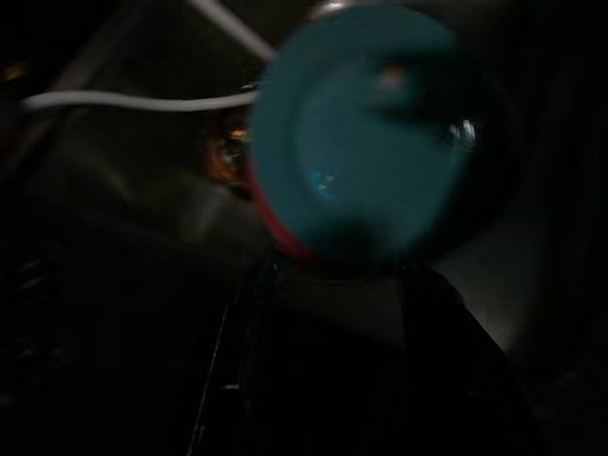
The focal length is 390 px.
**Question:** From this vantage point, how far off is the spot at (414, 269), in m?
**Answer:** Approximately 0.105 m.

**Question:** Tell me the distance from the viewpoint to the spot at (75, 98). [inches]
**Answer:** Approximately 12.7 in.

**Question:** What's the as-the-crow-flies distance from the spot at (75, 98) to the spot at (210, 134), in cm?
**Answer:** Approximately 13.8 cm.

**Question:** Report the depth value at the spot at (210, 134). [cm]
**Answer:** Approximately 42.8 cm.

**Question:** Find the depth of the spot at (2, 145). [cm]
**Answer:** Approximately 29.1 cm.

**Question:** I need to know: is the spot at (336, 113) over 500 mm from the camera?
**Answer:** No.

